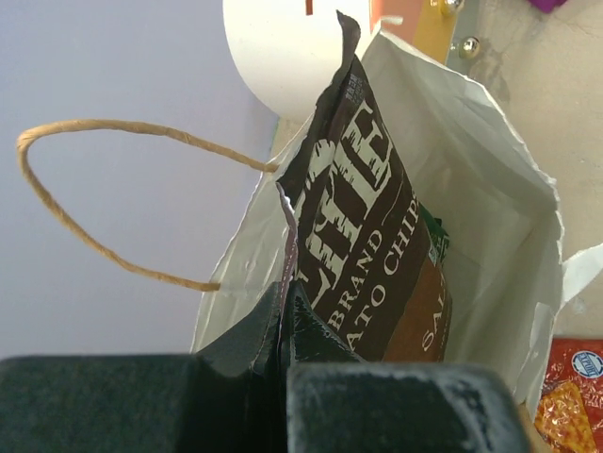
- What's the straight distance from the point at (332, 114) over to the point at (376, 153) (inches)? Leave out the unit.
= 1.5
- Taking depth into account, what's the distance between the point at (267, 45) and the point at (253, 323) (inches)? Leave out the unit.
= 12.3
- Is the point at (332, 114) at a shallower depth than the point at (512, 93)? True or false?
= true
